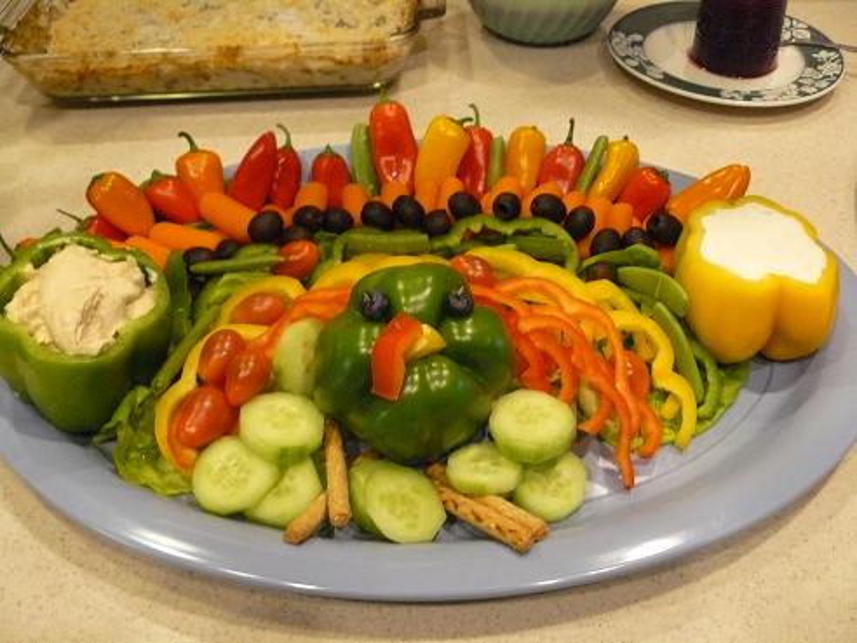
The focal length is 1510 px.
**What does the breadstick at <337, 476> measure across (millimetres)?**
I'd put it at 8mm.

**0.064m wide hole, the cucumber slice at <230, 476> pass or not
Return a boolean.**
true

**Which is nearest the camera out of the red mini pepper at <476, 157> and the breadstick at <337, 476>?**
The breadstick is the nearer one.

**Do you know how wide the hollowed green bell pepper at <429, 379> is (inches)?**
Around 3in, I'd say.

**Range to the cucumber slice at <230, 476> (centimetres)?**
I'd say 66cm.

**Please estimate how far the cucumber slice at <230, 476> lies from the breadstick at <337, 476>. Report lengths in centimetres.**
It comes to 5cm.

